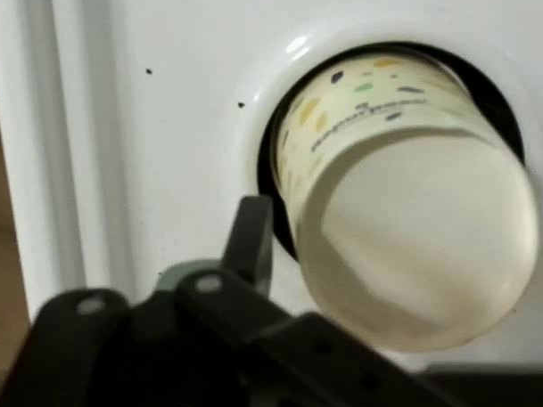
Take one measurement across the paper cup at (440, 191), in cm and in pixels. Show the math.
Real span: about 5.9 cm
Edges: (291, 234), (525, 167)
Span in the image = sqrt((525 - 291)^2 + (234 - 167)^2) = 243 px
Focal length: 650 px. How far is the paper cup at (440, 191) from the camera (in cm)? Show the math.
Depth = focal length * real span / span in the image = 650 * 5.9 / 243 = 15.8 cm
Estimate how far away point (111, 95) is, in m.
0.233
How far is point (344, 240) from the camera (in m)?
0.162
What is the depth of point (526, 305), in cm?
26.6
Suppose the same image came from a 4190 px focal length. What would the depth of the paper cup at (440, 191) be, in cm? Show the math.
Depth = focal length * real span / span in the image = 4190 * 5.9 / 243 = 101.7 cm
